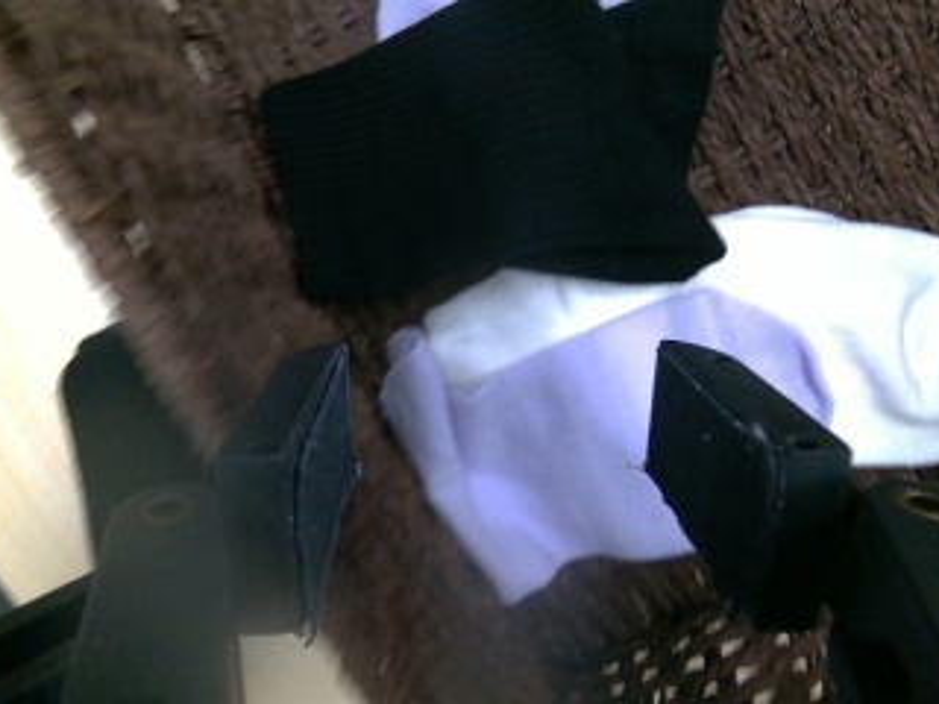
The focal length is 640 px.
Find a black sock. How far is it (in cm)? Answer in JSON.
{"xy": [500, 145], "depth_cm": 17.9}
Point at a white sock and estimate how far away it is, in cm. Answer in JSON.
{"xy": [931, 347], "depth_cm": 19.7}
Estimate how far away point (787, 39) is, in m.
0.19
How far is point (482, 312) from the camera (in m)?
0.20
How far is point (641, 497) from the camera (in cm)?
21.0
